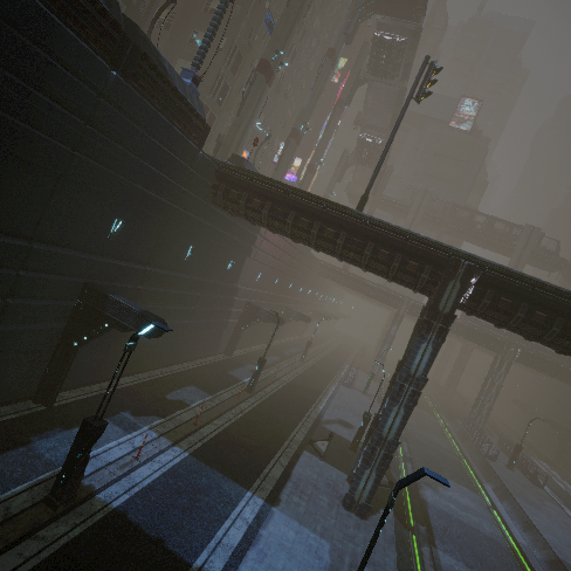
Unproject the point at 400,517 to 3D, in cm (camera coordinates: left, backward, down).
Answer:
(-606, -2022, 1216)

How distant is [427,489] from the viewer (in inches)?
1023

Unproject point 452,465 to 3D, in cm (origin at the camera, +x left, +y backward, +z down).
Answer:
(-1476, -3383, 1581)

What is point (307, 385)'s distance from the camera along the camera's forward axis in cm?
3381

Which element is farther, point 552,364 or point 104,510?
point 552,364

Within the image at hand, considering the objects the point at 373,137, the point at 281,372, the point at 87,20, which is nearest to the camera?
the point at 87,20

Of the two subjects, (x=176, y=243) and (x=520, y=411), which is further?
(x=520, y=411)

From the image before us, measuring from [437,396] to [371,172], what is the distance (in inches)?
1568

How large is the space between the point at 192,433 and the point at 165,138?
42.1ft

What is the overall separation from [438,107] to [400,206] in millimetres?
30150

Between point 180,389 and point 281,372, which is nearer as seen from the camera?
point 180,389

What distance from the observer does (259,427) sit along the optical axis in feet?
68.7

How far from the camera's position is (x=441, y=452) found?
36326 millimetres

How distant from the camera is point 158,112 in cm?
1388

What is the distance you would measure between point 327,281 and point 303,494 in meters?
49.8

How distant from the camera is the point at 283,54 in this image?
28.6 metres

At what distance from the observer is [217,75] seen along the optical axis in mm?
30746

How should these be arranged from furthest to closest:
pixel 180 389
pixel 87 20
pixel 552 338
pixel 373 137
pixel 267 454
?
pixel 373 137 → pixel 180 389 → pixel 267 454 → pixel 552 338 → pixel 87 20

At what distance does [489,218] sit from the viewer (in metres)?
59.6

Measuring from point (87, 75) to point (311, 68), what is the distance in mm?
47250

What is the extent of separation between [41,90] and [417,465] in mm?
32397

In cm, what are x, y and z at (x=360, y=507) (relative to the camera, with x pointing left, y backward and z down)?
(-327, -1661, 955)

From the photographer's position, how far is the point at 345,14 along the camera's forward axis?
37.1 metres
